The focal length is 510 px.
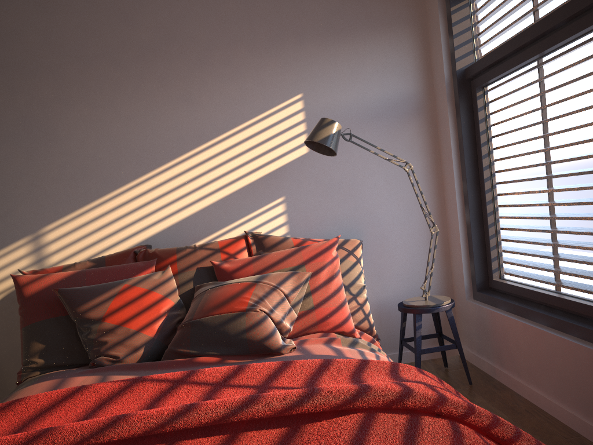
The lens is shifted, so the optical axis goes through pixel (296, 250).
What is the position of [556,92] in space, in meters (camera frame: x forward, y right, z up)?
(2.42, 1.23, 0.74)

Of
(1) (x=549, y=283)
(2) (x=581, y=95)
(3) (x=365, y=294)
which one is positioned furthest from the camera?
(3) (x=365, y=294)

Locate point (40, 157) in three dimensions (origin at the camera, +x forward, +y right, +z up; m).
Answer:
(3.17, -1.58, 0.57)

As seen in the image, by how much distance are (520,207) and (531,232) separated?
0.16 m

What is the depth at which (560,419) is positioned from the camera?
2.41 m

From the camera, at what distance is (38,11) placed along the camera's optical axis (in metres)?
3.11

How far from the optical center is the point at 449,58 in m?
3.20

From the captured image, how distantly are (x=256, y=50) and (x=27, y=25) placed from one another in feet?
4.56

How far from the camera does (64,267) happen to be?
9.84 feet

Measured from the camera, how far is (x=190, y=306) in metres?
2.62

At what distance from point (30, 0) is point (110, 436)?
9.49ft

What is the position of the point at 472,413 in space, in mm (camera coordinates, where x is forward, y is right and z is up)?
(1440, 495, -457)

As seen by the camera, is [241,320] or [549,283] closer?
[241,320]

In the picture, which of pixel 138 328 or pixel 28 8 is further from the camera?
pixel 28 8

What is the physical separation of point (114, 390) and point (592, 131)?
2.18 m

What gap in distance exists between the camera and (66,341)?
2.52 meters

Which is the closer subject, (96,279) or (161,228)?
(96,279)

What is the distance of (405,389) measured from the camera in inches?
57.2

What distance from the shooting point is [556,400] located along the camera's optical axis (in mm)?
2442

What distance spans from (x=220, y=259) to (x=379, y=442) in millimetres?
1840

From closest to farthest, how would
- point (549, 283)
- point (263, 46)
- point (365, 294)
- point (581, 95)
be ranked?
point (581, 95), point (549, 283), point (365, 294), point (263, 46)

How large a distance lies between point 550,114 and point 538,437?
151 cm

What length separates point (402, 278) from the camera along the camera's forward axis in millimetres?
3469
